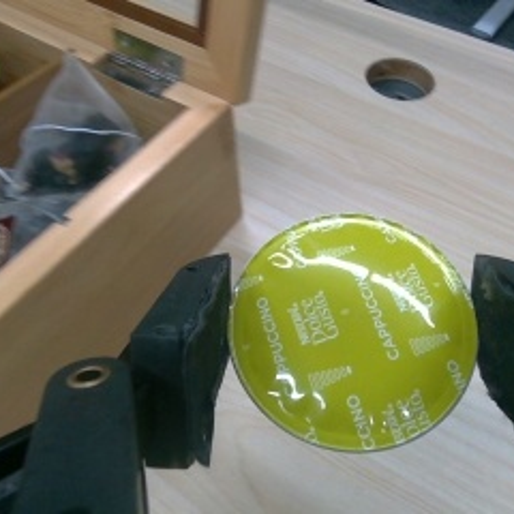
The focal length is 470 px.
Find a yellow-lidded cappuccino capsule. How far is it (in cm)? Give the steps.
Pixel: (352, 326)
Edge pixels: (230, 333), (474, 333)
Apparent span = 474 - 230 = 244 px
True span ~ 4.5 cm
Depth = focal length * true span / apparent span = 470 * 4.5 / 244 = 8.7 cm
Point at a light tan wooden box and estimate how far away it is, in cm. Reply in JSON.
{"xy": [54, 315], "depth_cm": 15.5}
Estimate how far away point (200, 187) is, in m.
0.20
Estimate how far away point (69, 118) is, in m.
0.18
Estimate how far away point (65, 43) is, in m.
0.21
